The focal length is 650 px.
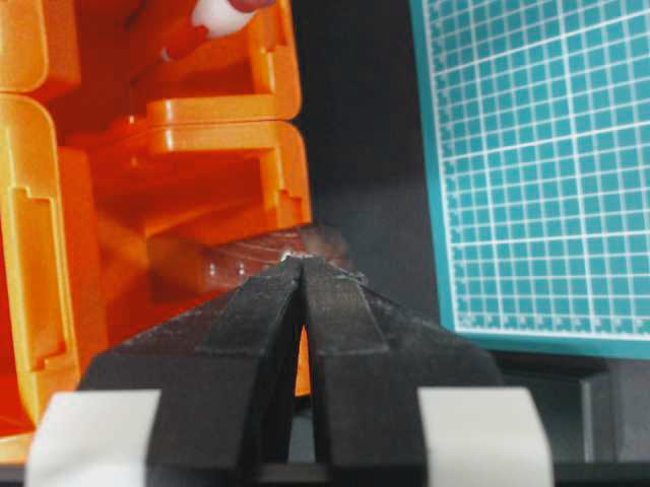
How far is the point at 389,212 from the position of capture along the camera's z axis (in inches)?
16.11

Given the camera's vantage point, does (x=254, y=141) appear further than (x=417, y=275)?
No

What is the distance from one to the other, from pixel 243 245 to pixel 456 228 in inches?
6.98

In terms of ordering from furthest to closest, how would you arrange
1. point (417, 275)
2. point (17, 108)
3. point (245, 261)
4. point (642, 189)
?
point (417, 275) > point (642, 189) > point (245, 261) > point (17, 108)

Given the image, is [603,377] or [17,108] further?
[603,377]

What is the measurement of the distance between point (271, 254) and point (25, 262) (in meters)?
0.073

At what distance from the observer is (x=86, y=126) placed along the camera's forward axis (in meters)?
0.356

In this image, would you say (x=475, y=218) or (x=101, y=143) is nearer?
(x=101, y=143)

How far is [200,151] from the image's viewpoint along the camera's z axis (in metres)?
0.242

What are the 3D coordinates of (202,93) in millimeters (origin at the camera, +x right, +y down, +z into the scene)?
(-55, -73, 321)

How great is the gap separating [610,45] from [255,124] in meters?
0.180

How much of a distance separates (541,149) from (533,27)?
6.3 cm

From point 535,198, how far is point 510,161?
2.5cm

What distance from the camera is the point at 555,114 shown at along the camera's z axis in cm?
32.6

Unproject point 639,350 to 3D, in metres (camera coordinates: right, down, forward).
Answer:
(0.152, 0.052, 0.300)

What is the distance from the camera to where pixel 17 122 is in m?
0.183

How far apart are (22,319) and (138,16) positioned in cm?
22.1

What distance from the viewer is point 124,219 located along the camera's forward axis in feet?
1.201

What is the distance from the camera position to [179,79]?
335mm

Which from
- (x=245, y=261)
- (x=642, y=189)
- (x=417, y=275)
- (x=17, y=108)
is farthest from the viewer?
(x=417, y=275)

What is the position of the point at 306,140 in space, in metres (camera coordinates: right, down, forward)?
(-0.005, -0.070, 0.460)

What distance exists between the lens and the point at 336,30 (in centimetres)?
43.4

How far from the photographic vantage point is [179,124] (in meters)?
0.238
